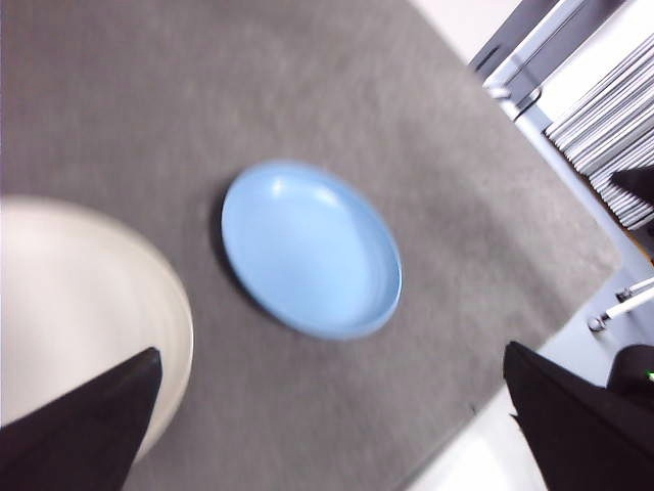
Q: How should I move, left or right, to get my gripper in line with the blue plate near (309, 249)?
A: left
Q: Sideways adjustment for the white plate near (83, 308) (centimetres)? Leave out the unit. Use signs: + is left.
A: 18.2
